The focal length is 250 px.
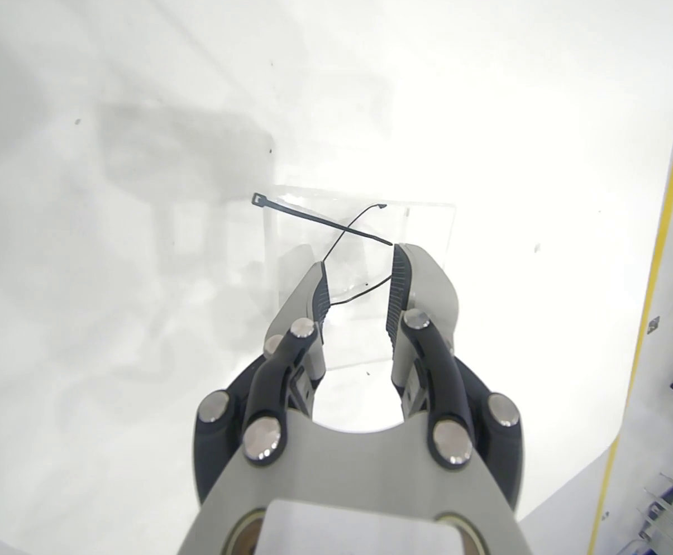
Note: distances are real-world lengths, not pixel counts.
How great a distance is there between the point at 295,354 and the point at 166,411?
140 millimetres

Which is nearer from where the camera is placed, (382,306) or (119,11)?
(119,11)

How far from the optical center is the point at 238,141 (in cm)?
12.6

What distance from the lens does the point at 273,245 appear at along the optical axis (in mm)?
149

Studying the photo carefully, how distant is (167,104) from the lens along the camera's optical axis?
11.5 cm

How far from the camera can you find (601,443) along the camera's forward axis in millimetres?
398

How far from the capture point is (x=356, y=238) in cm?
16.0

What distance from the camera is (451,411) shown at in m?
0.06

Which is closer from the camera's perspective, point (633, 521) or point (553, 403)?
point (553, 403)

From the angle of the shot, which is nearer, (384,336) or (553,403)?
(384,336)

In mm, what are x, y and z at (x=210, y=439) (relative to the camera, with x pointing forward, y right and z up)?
(69, -31, -40)

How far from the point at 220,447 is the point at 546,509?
3411 mm

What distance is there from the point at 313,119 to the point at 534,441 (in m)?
0.46

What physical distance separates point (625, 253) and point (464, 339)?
0.22 meters

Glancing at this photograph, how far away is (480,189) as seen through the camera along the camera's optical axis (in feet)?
0.56

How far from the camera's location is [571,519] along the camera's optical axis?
2.41m

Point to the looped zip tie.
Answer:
[310, 216]

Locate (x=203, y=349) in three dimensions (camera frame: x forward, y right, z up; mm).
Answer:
(162, -79, -43)

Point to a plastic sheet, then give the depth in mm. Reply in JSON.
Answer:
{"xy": [421, 227], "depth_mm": 169}
